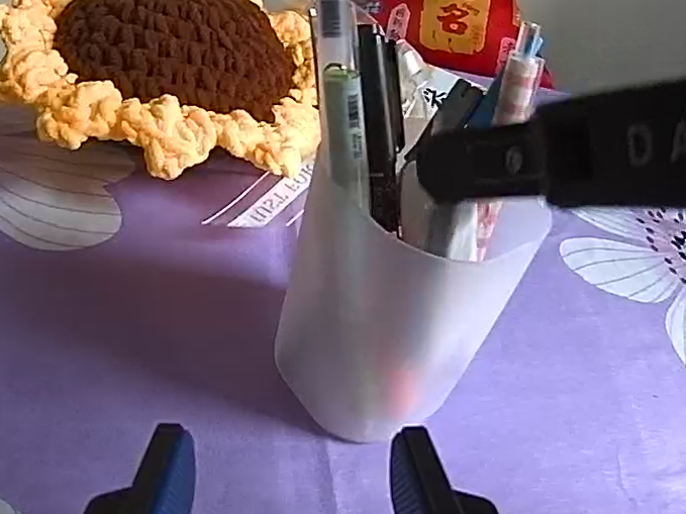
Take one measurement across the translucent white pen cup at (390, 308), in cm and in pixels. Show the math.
Actual span ≈ 6.7 cm
Endpoints: (288, 287), (489, 330)
Span in the image = sqrt((489 - 288)^2 + (330 - 287)^2) = 206 px
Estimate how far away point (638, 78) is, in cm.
74.6
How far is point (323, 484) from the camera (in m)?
0.21
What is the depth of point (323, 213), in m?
0.18
